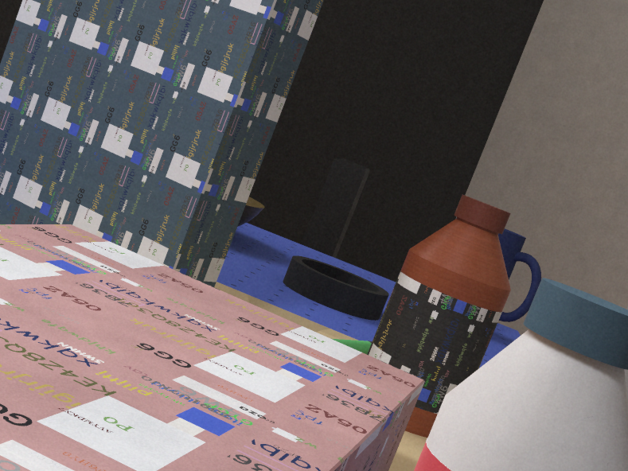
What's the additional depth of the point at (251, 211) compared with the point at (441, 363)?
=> 0.472 m
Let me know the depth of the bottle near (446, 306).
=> 0.590 m
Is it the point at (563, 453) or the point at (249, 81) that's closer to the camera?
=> the point at (563, 453)
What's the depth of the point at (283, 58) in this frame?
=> 0.656 m
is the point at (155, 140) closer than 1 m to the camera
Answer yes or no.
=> yes
